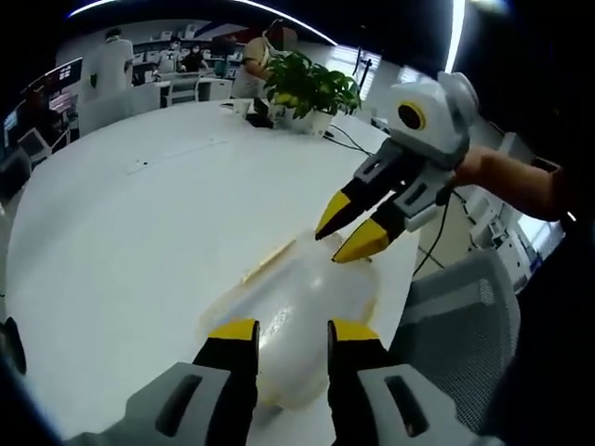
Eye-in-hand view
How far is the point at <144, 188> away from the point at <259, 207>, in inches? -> 9.3
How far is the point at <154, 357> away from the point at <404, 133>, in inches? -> 12.9
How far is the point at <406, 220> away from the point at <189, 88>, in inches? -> 134.2
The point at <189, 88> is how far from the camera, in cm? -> 212.7
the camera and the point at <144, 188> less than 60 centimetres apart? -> yes
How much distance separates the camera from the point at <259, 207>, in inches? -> 13.2
